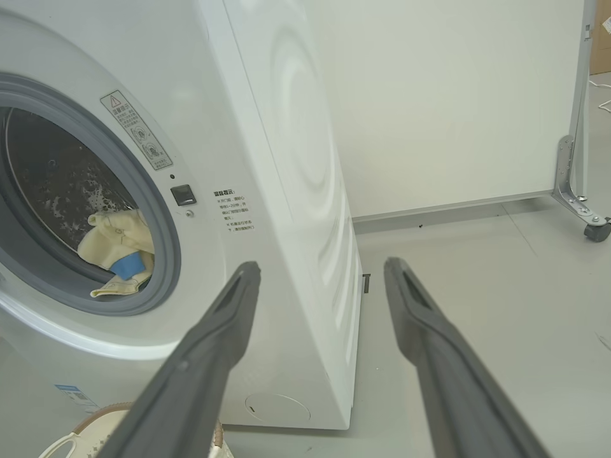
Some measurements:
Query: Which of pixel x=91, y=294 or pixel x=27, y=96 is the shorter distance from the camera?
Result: Closer: pixel x=27, y=96
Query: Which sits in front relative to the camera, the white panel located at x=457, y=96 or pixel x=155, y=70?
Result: Pixel x=155, y=70, it seems.
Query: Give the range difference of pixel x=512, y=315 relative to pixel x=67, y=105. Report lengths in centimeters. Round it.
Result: About 33 cm.
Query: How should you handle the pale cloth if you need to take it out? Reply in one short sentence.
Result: Pinch a fold of the cloth firmly and pull it slowly out through the round opening without snagging the rim.
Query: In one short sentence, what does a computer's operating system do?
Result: It manages the computer's hardware and lets other programs run on it.
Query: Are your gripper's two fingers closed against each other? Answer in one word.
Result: No
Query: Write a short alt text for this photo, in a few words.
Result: Gripper beside an open front-loading washing machine
